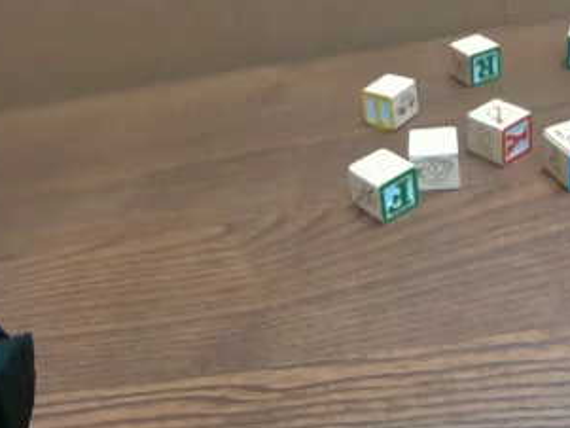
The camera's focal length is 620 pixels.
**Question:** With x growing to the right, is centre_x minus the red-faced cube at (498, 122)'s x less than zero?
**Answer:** yes

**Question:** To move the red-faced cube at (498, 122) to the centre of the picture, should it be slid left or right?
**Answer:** left

